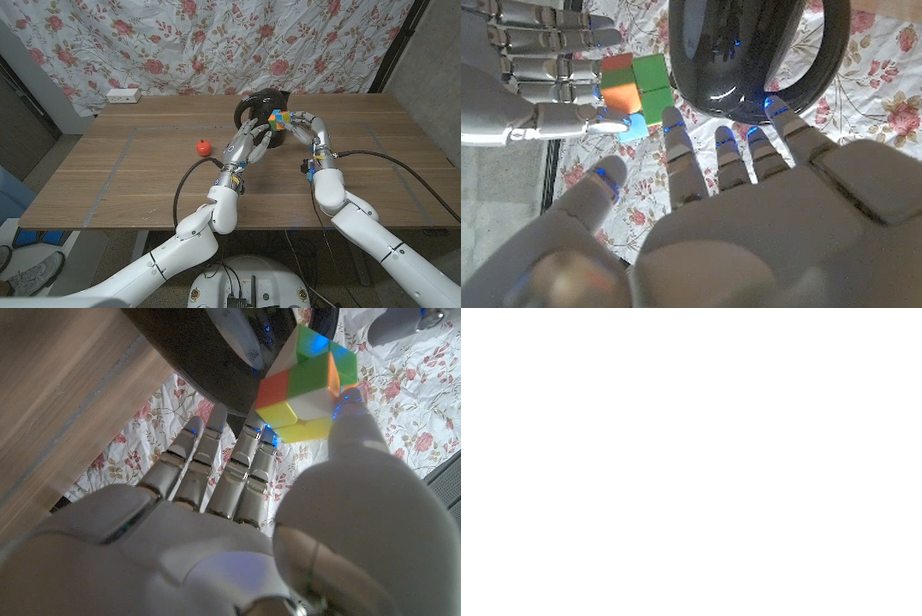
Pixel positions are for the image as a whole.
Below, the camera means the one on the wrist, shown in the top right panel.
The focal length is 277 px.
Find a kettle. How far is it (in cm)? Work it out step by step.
Pixel: (743, 3)
Edges: (669, 7), (850, 7)
Span in the image = 850 − 669 = 181 px
Actual span ≈ 18.1 cm
Distance = focal length × actual span ÷ span in the image = 277 × 18.1 ÷ 181 = 27.7 cm
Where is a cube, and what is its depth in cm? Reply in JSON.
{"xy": [636, 94], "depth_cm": 20.8}
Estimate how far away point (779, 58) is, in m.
0.318
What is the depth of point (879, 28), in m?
0.558
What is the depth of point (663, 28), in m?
0.722
